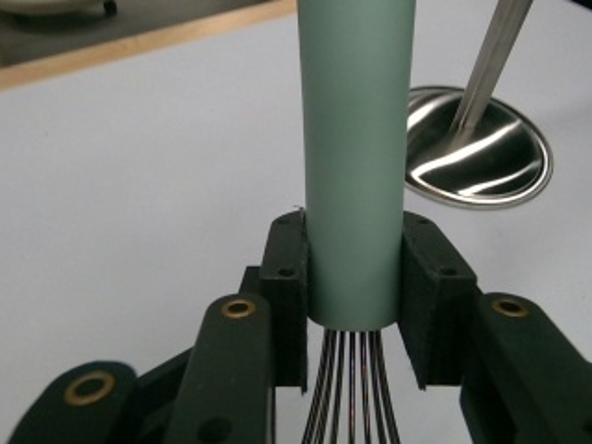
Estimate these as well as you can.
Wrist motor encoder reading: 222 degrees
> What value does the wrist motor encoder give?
The wrist motor encoder reads 222 degrees.
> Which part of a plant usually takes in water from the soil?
The roots usually take in water from the soil.
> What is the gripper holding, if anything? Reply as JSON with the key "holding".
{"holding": "whisk with a mint-green handle"}
> Are the camera and pixel (12, 34) more than 70 cm apart? (yes/no)
Yes
> What depth does the camera see the handle @ (357, 158) at? Use a full sentence.
From the viewpoint of this photo, the handle @ (357, 158) is 8.2 cm away.
> What's the depth to pixel (481, 272)? Tell me briefly.
The camera is separated from pixel (481, 272) by 25.2 cm.
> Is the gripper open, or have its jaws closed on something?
The gripper's jaws are closed on something.
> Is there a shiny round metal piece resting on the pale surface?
Yes, a shiny round metal piece is resting on the pale surface.
